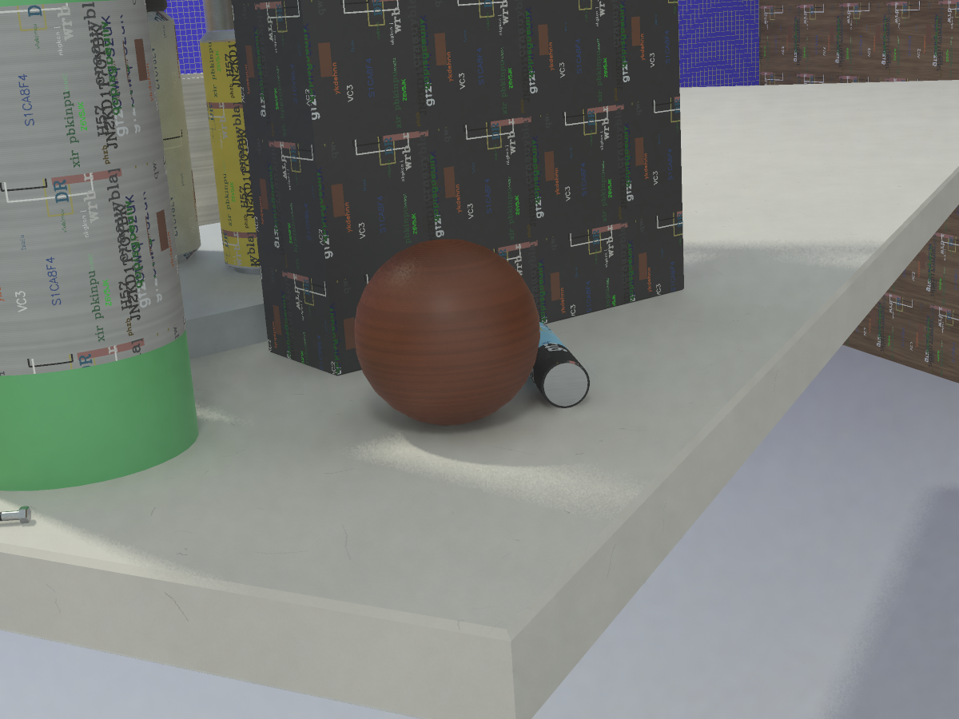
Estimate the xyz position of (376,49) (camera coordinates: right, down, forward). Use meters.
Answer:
(-0.042, -0.126, 0.538)

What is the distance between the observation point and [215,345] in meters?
0.60

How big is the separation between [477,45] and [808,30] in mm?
3295

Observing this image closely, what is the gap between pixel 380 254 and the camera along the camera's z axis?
557mm

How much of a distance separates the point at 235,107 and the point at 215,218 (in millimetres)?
309

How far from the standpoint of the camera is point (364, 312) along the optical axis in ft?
1.51

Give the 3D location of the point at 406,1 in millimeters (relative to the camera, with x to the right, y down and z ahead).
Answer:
(-30, -146, 542)

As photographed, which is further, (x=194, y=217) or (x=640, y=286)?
(x=194, y=217)

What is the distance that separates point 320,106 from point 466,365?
0.14 m

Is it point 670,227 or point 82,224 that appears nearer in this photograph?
point 82,224

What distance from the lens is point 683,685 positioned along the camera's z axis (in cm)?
197.8

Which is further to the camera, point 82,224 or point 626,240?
point 626,240

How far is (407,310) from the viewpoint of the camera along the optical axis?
0.45m

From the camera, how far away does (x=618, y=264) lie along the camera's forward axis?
639 mm

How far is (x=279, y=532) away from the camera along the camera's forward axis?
1.292ft

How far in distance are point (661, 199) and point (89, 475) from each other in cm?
32.1

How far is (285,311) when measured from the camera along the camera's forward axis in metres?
0.58
